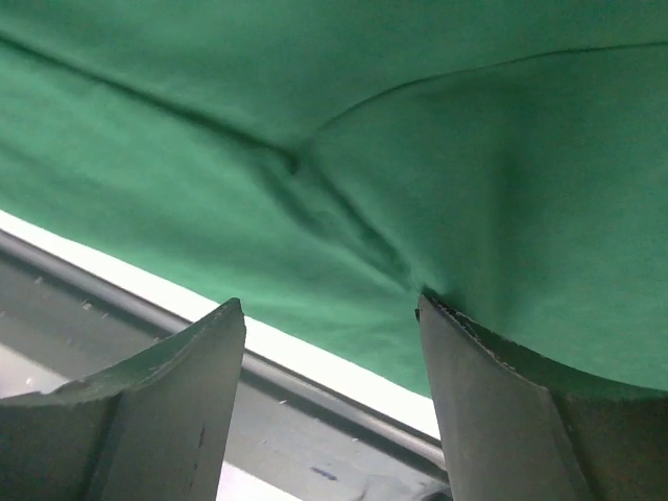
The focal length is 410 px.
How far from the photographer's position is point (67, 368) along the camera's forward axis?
346 millimetres

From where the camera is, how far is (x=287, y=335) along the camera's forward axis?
0.224 m

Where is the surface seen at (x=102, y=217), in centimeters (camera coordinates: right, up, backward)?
(-12.0, 2.0, -20.9)

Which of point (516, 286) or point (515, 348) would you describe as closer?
point (515, 348)

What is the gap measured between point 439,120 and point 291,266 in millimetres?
90

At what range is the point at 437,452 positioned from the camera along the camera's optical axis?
248 mm

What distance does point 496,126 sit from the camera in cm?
12.3

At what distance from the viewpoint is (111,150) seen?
0.607 feet

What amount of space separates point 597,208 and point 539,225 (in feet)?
0.058

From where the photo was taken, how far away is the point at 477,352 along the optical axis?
9.1 centimetres

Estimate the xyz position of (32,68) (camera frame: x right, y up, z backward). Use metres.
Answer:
(-0.129, 0.080, -0.173)

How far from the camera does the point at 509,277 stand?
15.2 centimetres

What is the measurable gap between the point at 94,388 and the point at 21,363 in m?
0.404

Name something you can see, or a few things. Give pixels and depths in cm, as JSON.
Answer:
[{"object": "metal rail", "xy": [314, 391], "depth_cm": 24.9}, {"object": "cloth", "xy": [418, 157], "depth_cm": 13.6}]

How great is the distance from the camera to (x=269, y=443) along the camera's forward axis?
0.987 ft

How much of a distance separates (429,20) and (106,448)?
0.121 meters

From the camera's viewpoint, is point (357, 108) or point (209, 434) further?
point (357, 108)

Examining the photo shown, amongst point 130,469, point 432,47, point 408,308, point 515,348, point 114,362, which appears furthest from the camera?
point 114,362
